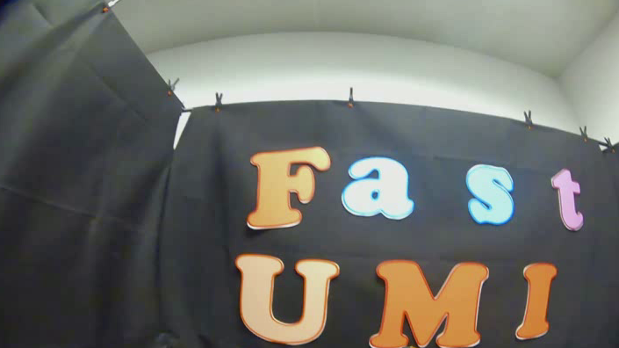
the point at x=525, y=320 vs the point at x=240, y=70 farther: the point at x=240, y=70
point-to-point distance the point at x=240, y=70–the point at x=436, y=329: 1.892 metres
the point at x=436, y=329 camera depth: 0.566 metres
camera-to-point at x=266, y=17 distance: 1.734 metres
